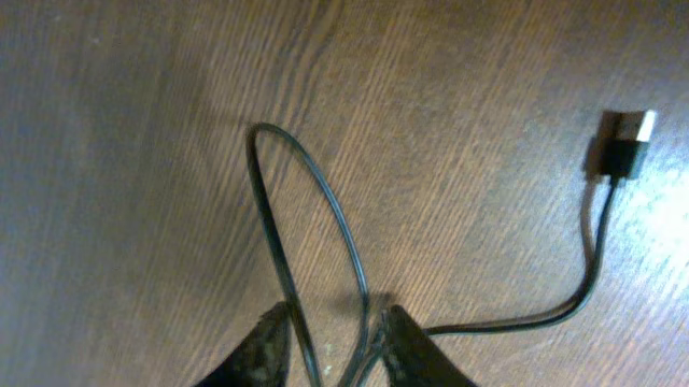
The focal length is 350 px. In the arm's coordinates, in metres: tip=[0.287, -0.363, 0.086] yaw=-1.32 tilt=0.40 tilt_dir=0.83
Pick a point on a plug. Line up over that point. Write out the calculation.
Plug: at (626, 151)
Where the gripper would land: (381, 242)
Offset right in the image ≈ 0.106 m
Offset up in the image ≈ 0.048 m
Image right, in the arm's axes = (cos(yaw), sin(yaw)) = (cos(-1.32), sin(-1.32)) = (0.248, -0.969)
Image up, in the arm's axes = (-sin(yaw), cos(yaw)) = (0.969, 0.248)
Move = offset right · image right + offset up · image up = 0.106 · (0.248, -0.969) + 0.048 · (0.969, 0.248) = (0.073, -0.091) m
Target = tip + move = (0.287, -0.363) + (0.073, -0.091) = (0.360, -0.454) m
Distance to move = √(0.073² + (-0.091)²) = 0.117 m
Lined up to begin with (within 0.02 m)? 0.117 ≥ 0.02, so no
